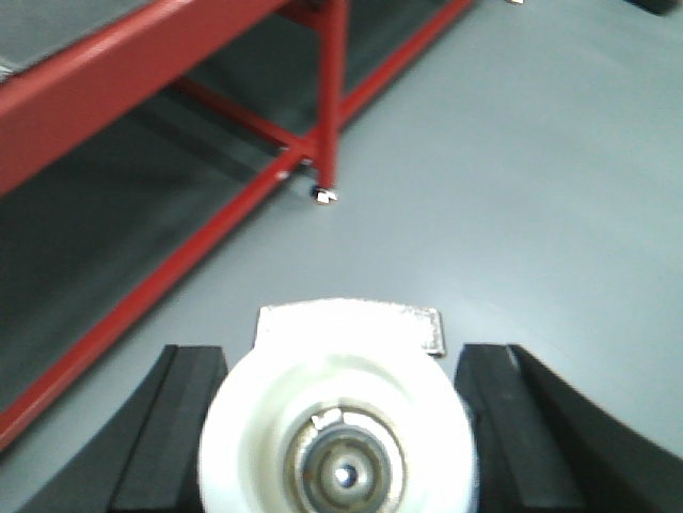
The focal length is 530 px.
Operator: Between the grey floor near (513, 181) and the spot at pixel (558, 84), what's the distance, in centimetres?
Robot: approx 59.8 cm
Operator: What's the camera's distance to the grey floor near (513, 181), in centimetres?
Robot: I'd estimate 166.4 cm.
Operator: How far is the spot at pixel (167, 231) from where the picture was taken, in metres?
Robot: It's roughly 1.458 m from the lens.
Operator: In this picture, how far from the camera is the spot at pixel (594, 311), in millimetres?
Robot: The spot at pixel (594, 311) sits about 1361 mm away.
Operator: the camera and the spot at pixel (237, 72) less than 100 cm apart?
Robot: No.
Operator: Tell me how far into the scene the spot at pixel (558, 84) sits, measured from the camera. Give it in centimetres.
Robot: Somewhere near 200.9 cm.
